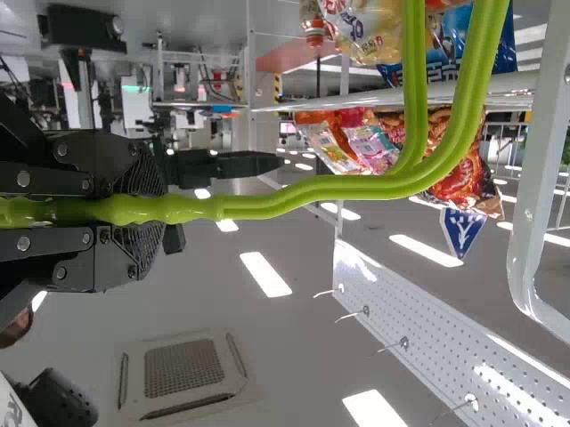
Q1. Identify the one closer to the camera: the basket handle at (x=329, y=186) or the point at (x=399, y=135).
(a) the basket handle at (x=329, y=186)
(b) the point at (x=399, y=135)
A1. (a)

Q2. What's the distance to the point at (x=419, y=116) from the camera position?
(a) 2 inches
(b) 4 inches
(c) 6 inches
A2. (c)

Q3. How far is the point at (x=129, y=212) away from the basket handle at (x=329, y=186), in inches? Round it.
A3. 3 inches

Q4. Depth reading at the point at (x=24, y=215)?
(a) 15 inches
(b) 5 inches
(c) 8 inches
(d) 26 inches
A4. (b)

Q5. What distance is the point at (x=129, y=212) from the camera at?
(a) 3 inches
(b) 1 inch
(c) 6 inches
(d) 2 inches
A5. (c)

